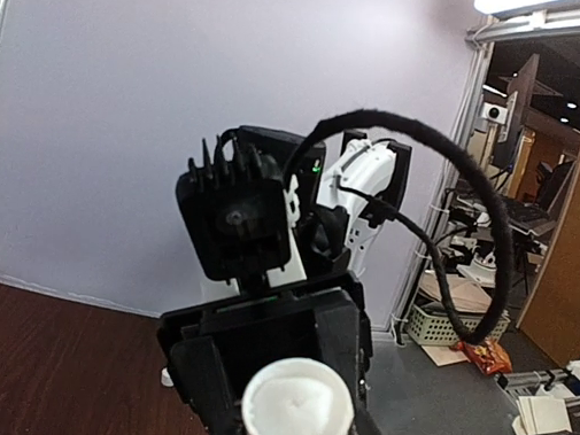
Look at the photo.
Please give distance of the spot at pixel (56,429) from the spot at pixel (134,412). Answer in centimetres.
They're about 12.5 centimetres apart.
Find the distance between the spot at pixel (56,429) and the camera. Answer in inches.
Close to 16.5 inches.
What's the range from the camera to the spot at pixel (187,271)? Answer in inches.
I'd estimate 31.7 inches.
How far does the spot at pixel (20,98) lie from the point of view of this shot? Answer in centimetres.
Close to 64.3 centimetres.
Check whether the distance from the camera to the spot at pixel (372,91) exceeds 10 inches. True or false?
True
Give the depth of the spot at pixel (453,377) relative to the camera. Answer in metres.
It's roughly 0.763 metres from the lens.
